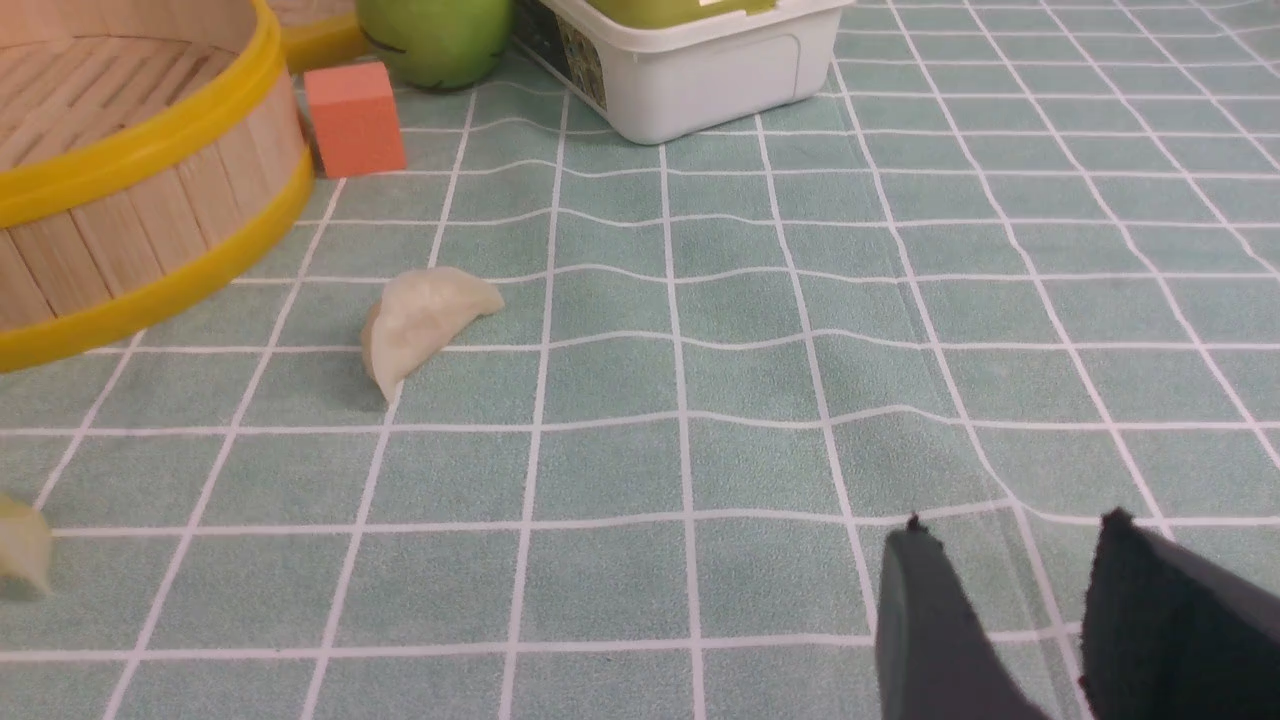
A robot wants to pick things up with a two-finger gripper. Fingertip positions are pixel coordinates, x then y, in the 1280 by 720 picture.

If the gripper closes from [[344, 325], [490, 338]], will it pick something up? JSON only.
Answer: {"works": true}

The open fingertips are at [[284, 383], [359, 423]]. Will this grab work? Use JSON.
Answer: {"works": false, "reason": "misses"}

